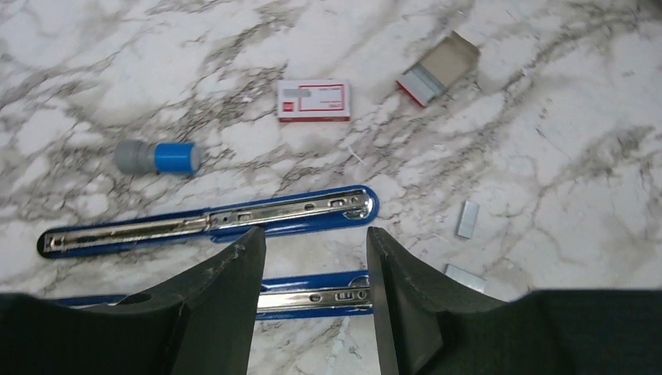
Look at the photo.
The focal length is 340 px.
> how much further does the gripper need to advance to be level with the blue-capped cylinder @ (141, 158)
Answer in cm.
13.0 cm or so.
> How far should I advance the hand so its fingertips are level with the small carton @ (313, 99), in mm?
192 mm ahead.
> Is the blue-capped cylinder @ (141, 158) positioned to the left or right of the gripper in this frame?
The blue-capped cylinder @ (141, 158)? left.
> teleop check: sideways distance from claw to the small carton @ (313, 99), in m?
0.011 m left, roughly.
